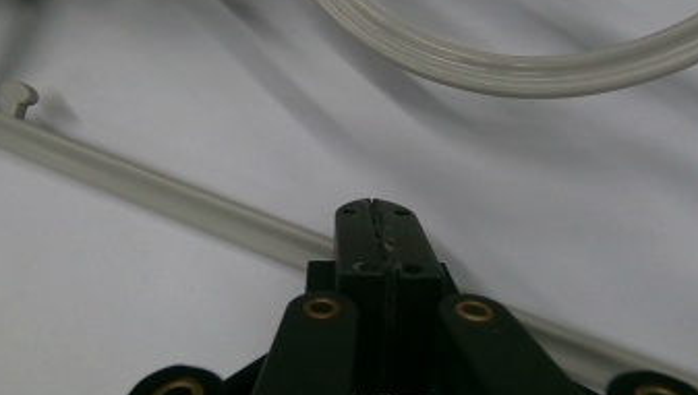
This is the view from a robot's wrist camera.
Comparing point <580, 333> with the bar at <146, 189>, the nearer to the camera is point <580, 333>.
